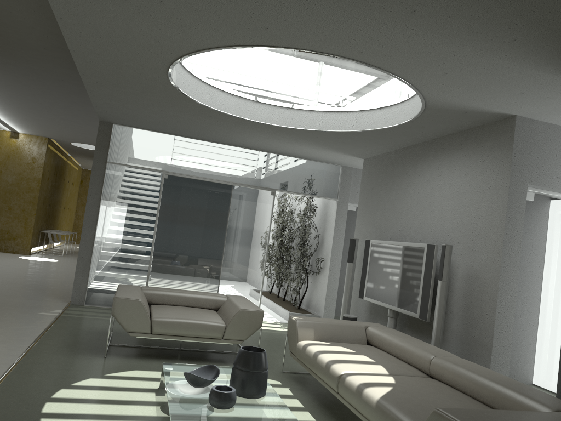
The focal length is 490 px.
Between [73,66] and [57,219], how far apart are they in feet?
38.3

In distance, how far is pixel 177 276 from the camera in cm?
738

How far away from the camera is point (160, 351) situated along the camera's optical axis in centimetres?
505

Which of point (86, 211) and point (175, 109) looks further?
point (86, 211)

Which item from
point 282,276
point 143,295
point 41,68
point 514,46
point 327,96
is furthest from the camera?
point 282,276

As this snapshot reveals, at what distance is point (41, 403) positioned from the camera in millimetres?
3269

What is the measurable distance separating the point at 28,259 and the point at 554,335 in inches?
464

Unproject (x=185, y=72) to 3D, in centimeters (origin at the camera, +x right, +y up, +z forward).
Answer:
(-99, 144, 507)

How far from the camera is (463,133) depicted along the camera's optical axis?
16.7ft

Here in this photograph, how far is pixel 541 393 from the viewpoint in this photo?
2.97 m

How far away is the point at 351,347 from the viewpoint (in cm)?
441

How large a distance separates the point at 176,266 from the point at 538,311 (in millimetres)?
4894

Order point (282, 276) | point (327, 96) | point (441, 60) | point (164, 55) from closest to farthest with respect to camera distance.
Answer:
point (441, 60) < point (164, 55) < point (327, 96) < point (282, 276)

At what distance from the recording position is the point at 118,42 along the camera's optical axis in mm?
3902

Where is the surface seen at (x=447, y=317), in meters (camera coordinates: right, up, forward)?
(1.69, -1.08, 4.91)

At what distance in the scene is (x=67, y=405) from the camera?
3.30 m

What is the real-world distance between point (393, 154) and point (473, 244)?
7.08 ft

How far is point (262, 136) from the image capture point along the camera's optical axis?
22.2 ft

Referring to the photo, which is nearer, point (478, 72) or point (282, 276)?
point (478, 72)

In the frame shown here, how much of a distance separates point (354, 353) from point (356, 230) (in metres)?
3.33

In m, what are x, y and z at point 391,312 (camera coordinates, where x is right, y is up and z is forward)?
(1.27, -1.17, 5.58)

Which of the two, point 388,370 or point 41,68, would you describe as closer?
point 388,370

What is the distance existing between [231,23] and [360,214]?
4.43 m
